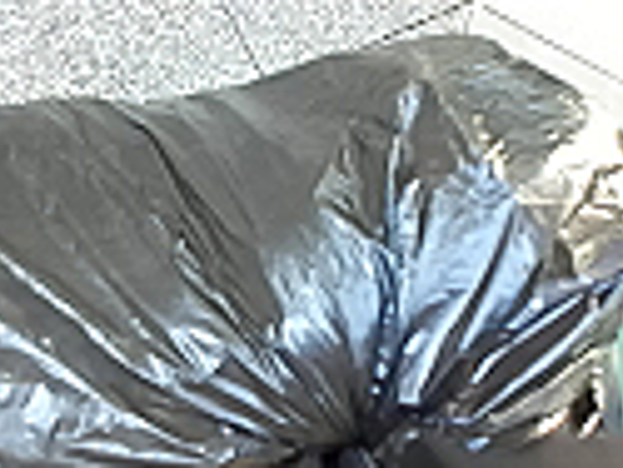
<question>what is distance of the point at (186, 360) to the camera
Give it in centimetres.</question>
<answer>11.5</answer>
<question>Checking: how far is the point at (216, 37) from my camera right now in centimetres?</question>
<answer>79.9</answer>
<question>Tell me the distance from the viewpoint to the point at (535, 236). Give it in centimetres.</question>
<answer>13.4</answer>
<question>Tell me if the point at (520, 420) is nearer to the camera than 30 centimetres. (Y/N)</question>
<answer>Y</answer>
